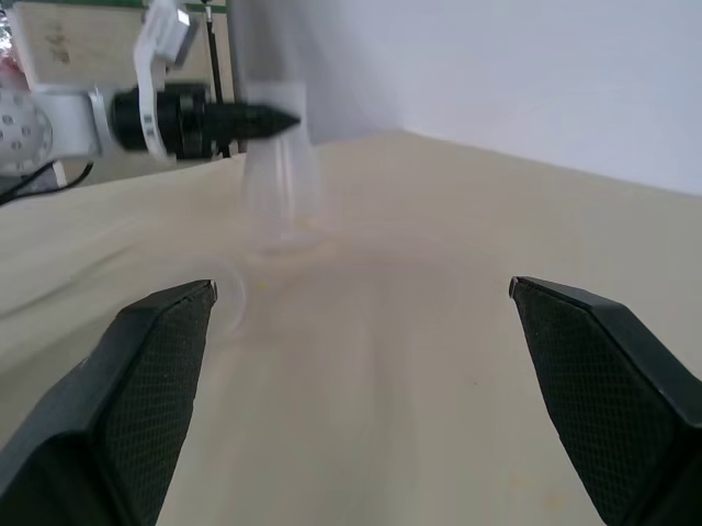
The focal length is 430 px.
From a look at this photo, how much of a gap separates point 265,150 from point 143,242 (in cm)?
16.3

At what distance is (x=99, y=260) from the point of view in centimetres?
37.9

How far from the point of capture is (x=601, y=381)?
69mm

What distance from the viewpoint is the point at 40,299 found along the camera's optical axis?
1.059 feet

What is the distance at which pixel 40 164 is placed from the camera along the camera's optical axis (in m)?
0.291

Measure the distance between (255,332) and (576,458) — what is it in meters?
0.230

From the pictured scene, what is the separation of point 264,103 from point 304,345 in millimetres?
175

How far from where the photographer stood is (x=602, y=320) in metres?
0.070

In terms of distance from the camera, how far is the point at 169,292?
0.279ft

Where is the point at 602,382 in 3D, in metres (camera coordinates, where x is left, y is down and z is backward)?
(-0.041, 0.019, -0.068)

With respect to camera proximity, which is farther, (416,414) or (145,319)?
(416,414)

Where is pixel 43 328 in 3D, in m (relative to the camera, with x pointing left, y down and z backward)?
(0.207, 0.045, -0.293)

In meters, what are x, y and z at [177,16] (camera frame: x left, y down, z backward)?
(0.108, -0.158, -0.274)

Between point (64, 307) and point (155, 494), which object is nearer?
point (155, 494)

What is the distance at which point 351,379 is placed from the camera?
243mm

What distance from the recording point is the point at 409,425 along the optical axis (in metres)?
0.214

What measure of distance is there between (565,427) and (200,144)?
28.9 cm

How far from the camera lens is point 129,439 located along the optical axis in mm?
62

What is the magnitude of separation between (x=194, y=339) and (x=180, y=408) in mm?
14

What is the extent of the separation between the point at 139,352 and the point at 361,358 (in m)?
0.203

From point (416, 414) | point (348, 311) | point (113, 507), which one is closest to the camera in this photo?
point (113, 507)

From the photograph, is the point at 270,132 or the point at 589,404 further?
the point at 270,132

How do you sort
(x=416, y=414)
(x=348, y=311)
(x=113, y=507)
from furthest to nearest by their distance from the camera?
(x=348, y=311) > (x=416, y=414) > (x=113, y=507)
